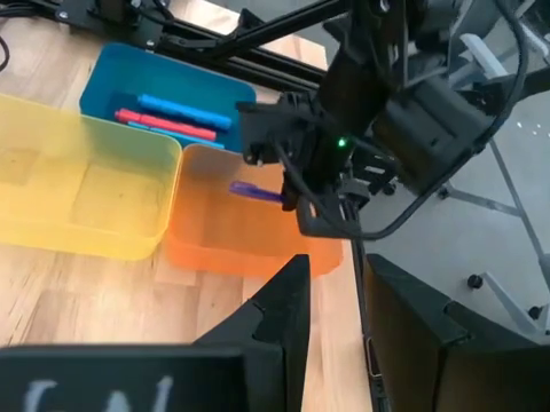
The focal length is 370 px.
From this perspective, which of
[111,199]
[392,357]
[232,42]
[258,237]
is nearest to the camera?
[392,357]

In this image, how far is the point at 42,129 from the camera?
0.393 meters

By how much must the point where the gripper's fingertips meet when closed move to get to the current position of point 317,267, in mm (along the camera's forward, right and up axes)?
(312, 30, -50)

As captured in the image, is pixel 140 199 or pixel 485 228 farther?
pixel 485 228

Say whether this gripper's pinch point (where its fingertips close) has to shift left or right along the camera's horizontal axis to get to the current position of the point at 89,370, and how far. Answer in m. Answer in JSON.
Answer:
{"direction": "left", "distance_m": 0.037}

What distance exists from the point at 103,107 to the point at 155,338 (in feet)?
0.926

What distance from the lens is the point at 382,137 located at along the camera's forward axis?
287mm

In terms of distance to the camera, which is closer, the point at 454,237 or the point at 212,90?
the point at 212,90

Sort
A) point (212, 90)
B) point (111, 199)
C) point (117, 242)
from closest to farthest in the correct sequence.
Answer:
point (117, 242)
point (111, 199)
point (212, 90)

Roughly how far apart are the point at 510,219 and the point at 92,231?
242.9 centimetres

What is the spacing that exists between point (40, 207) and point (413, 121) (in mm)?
361

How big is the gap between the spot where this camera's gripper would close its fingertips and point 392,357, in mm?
32

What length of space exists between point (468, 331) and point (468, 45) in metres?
1.574

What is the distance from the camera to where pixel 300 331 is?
0.077 m

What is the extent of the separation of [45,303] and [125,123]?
9.09 inches

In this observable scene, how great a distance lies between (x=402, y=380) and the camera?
0.074m

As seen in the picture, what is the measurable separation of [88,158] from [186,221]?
0.413ft

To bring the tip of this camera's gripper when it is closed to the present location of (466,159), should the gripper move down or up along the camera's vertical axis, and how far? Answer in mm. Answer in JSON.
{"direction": "up", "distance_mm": 53}

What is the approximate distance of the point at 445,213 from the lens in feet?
6.428

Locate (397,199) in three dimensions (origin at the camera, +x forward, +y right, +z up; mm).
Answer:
(1848, 624, 32)

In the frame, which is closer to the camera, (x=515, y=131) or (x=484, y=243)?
(x=484, y=243)

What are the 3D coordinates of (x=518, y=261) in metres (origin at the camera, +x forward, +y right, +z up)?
(1.970, 1.373, -0.313)

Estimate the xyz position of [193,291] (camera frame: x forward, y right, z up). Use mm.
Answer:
(396, -85, -89)

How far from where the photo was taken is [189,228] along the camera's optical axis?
0.431m

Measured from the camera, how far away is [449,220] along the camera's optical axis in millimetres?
1936

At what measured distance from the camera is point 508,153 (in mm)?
2600

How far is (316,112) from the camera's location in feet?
1.044
